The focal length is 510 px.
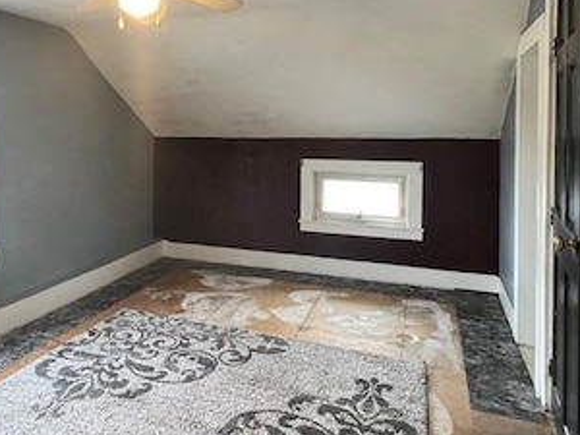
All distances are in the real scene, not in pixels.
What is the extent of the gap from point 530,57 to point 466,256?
1973mm

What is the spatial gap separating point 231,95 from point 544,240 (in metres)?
2.55

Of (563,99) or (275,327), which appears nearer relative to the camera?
(563,99)

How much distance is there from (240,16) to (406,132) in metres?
2.02

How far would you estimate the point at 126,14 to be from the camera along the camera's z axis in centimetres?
185

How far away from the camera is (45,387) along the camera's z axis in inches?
104

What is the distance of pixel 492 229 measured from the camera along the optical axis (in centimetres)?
469

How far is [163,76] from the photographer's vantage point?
406 cm

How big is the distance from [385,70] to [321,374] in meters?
2.10

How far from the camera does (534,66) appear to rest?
10.7 ft

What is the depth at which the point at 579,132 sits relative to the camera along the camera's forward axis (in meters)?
1.93

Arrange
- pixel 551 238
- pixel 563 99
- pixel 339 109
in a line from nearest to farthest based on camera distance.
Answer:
1. pixel 563 99
2. pixel 551 238
3. pixel 339 109

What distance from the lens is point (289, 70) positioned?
3.87 meters

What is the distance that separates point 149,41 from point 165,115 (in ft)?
3.97

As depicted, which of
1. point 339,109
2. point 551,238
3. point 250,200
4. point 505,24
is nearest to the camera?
point 551,238

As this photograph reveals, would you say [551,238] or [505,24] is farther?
[505,24]

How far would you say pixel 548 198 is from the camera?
268 cm

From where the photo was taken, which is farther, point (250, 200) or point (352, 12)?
point (250, 200)

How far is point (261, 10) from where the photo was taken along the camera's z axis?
10.0 feet

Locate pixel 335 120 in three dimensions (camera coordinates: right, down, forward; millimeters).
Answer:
(358, -871, 4562)

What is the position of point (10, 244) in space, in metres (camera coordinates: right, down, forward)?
(-1.93, 0.19, 3.30)

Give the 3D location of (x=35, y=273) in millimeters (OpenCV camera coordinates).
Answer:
(-1871, 408, 3562)

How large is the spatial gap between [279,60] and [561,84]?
1956 millimetres
